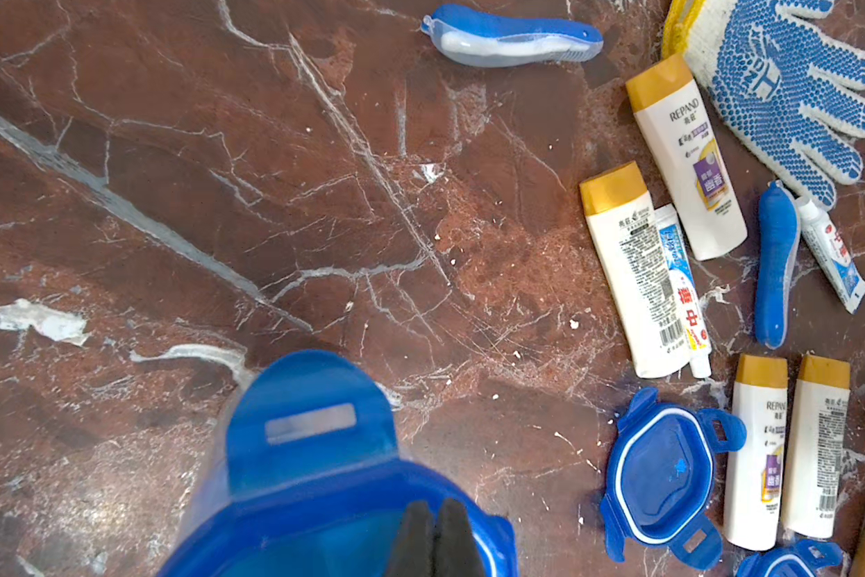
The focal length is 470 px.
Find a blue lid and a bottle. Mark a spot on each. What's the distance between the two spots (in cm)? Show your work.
Blue lid: at (660, 464), depth ~ 30.8 cm
Bottle: at (665, 99), depth ~ 27.8 cm
Difference in the image plane ~ 21.6 cm
Depth difference = 30.8 - 27.8 = 3.0 cm
Total distance = sqrt(difference in the image plane**2 + depth difference**2) = sqrt(21.6**2 + 3.0**2) = 21.8 cm
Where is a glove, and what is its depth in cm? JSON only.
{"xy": [780, 76], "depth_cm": 32.8}
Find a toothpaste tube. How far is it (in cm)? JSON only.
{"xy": [822, 238], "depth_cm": 34.3}
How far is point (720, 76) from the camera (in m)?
0.312
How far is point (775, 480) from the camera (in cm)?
31.1
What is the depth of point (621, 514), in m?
0.289
